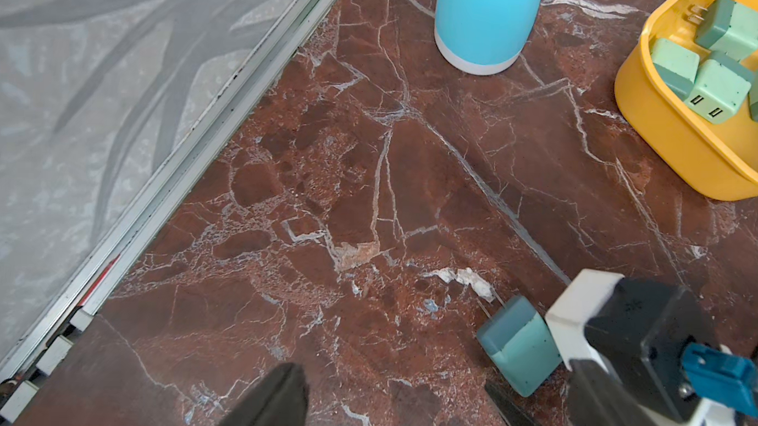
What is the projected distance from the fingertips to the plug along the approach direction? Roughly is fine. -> 0.10 meters
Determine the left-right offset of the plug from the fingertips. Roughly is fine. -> right 0.06 meters
